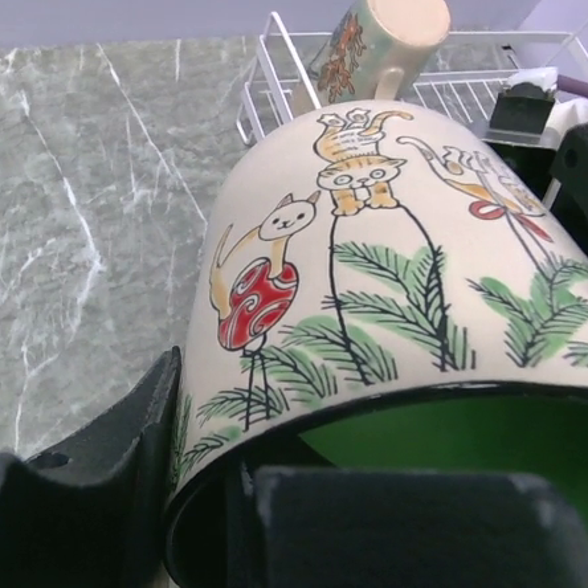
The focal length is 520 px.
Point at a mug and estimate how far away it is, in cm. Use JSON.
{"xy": [391, 32], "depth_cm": 38.7}
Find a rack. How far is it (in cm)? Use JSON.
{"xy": [464, 96], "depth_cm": 66.8}
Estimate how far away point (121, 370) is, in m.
0.43
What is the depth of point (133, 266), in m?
0.47
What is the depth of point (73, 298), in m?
0.44
